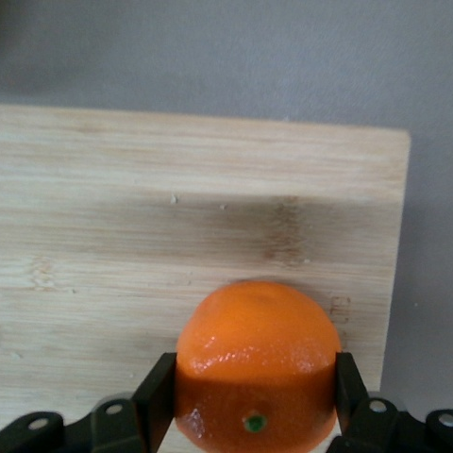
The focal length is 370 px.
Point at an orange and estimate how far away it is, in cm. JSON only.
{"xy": [259, 344], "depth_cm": 13.4}
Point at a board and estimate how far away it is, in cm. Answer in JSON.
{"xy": [116, 216], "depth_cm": 17.7}
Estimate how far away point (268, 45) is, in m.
0.175
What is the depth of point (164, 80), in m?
0.178
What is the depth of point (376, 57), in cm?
17.6
